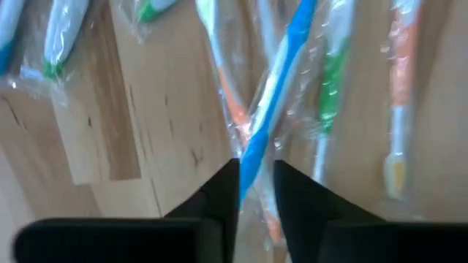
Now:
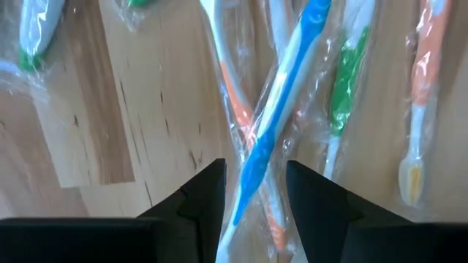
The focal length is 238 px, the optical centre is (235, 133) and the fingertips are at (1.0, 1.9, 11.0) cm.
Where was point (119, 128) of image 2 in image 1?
[128, 128]
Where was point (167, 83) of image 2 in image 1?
[170, 88]
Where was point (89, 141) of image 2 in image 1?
[101, 140]
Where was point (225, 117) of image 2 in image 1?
[223, 117]
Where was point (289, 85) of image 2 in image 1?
[278, 89]
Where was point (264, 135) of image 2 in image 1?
[258, 132]
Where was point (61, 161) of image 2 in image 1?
[75, 159]
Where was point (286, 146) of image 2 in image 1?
[279, 142]
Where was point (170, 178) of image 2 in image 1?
[174, 175]
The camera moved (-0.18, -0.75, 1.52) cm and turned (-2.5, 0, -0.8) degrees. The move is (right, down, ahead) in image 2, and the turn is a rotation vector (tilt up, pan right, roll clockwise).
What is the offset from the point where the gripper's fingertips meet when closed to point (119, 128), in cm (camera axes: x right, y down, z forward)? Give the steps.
Match in image 1: (128, 128)
Lens distortion: small
With the camera's turn undone = (128, 128) rotated by (2.5, 0, 0.8) degrees = (128, 116)
Disparity in y = 116 − 128 = -12 px
Pixels from centre = 116 − 133 = -17 px
Depth = (focal length × move down − pixels from centre × move ahead) / disparity = (238 × (-0.75) − (-17) × 1.52) / (-12) = (-178.5 − (-25.84)) / (-12) = -152.66 / (-12) = 12.7 cm
Right of the camera = (x − centre x) × depth / focal length = (119 − 235) × 12.7 / 238 = -6.2 cm
Down from the camera = (y − centre y) × depth / focal length = (128 − 133) × 12.7 / 238 = -0.3 cm
From the fingertips = (right, down, depth) − fingertips = (-6.2, -0.3, 12.7) − (1.0, 1.9, 11.0) = (-7.2, -2.2, 1.7) cm
Between the fingers? no
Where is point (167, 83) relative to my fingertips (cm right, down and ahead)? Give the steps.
Match in image 1: (170, 88)
Lens distortion: small
With the camera's turn undone = (170, 88) rotated by (2.5, 0, 0.8) degrees = (170, 76)
Disparity in y = 76 − 83 = -7 px, too small to triangulate
Estimated depth ≈ 12.9 cm
Right of the camera = (x − centre x) × depth / focal length = (167 − 235) × 12.9 / 238 = -3.7 cm
Down from the camera = (y − centre y) × depth / focal length = (83 − 133) × 12.9 / 238 = -2.7 cm
From the fingertips = (right, down, depth) − fingertips = (-3.7, -2.7, 12.9) − (1.0, 1.9, 11.0) = (-4.7, -4.6, 1.9) cm
Between the fingers? no
